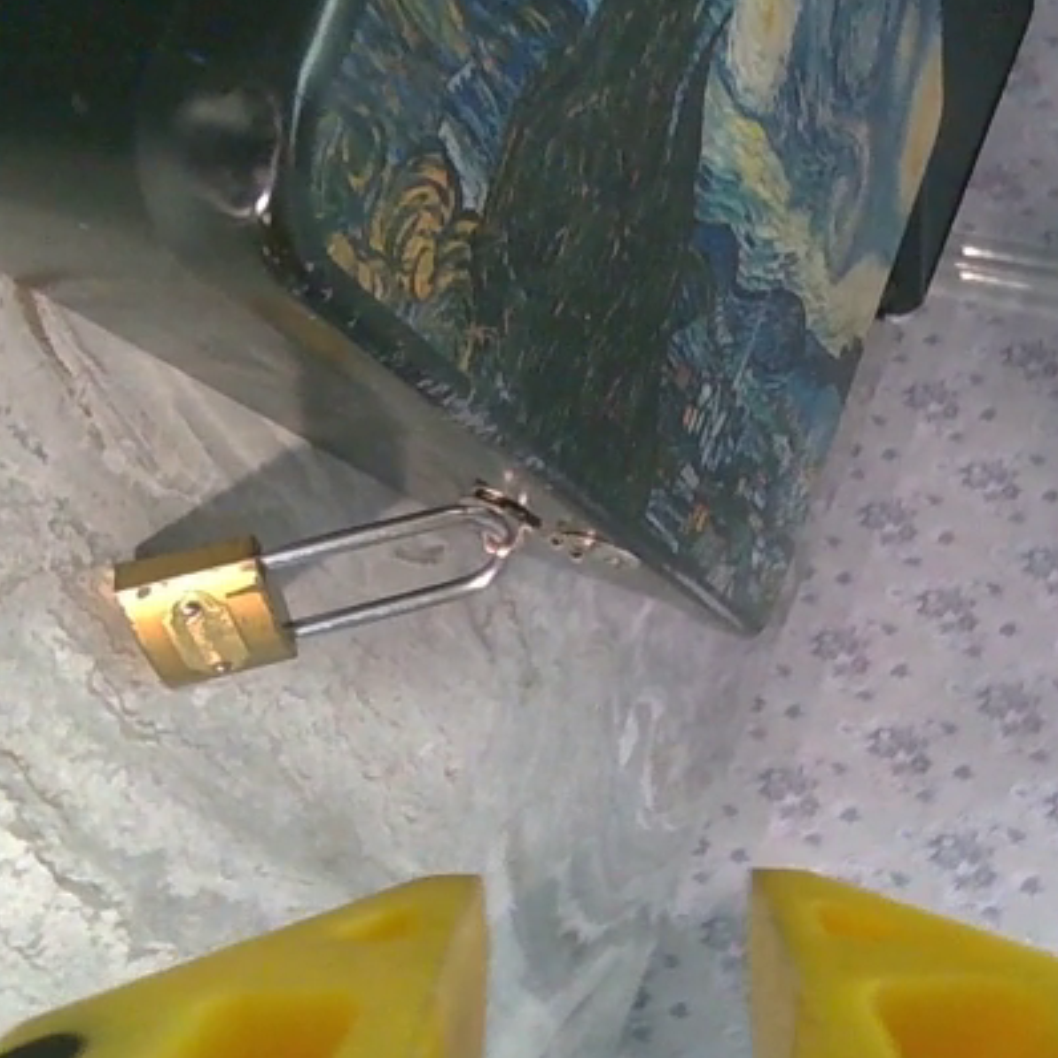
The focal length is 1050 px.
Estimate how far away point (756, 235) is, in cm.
20.0
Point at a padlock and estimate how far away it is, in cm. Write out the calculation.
Pixel: (206, 610)
Opposite edges: (133, 628), (513, 550)
Size in pixels = sqrt((513 - 133)^2 + (628 - 550)^2) = 388 px
True size ≈ 7.2 cm
Depth = focal length * true size / size in pixels = 1050 * 7.2 / 388 = 19.5 cm
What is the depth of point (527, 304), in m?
0.13
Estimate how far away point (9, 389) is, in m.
0.17
